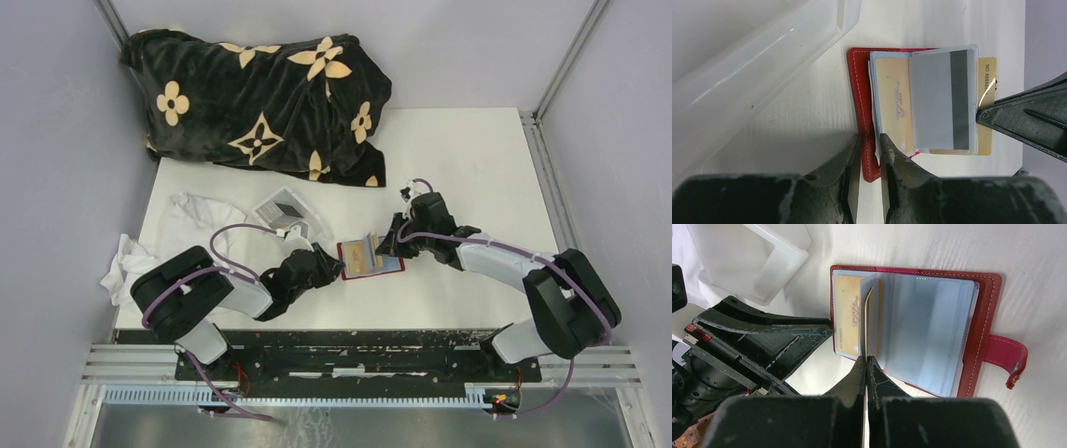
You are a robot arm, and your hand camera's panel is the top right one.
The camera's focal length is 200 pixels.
Q: What's the horizontal offset of the yellow-orange credit card seen at (988, 93) from the tool tip in this view, in millimetres?
A: 98 mm right or so.
Q: Teleop check — nudging the hand 80 mm forward, would it still be short of the yellow-orange credit card seen at (988, 93)?
A: No
